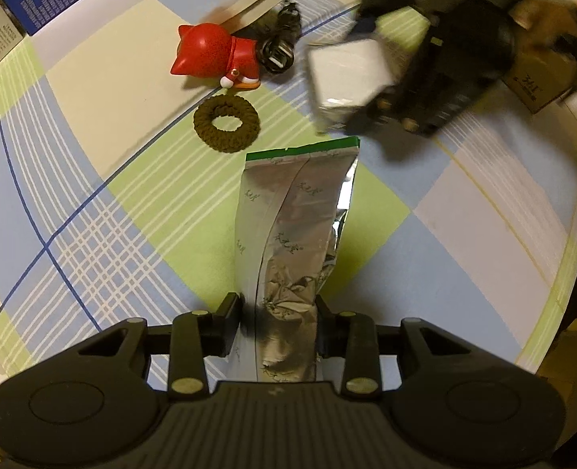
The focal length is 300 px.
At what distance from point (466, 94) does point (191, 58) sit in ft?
0.579

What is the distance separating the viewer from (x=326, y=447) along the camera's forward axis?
0.043 metres

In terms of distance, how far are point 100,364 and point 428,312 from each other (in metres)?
0.197

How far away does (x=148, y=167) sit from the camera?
7.47 inches

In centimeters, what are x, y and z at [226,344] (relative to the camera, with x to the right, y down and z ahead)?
(-2.3, 4.1, 10.4)

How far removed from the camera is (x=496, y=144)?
225 mm

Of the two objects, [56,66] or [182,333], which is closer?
[182,333]

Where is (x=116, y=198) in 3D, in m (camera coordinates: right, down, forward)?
(-0.120, -0.025, 0.183)

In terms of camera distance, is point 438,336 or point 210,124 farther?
point 210,124

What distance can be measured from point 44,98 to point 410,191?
1.091 ft

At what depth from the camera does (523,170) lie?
0.224 m

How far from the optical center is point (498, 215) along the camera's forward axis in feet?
0.690

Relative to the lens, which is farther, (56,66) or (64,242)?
(56,66)

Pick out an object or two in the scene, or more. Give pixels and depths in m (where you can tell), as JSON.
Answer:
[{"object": "packet", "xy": [350, 71], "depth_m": 0.187}, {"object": "silver foil pouch", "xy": [296, 215], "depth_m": 0.126}, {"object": "checked tablecloth", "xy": [84, 223], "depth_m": 0.177}, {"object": "cardboard box", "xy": [540, 83]}]

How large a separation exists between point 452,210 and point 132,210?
0.769ft

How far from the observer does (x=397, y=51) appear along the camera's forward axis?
9.26 inches

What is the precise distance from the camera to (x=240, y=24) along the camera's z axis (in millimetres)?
180

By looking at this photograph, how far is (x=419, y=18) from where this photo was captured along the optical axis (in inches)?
9.93
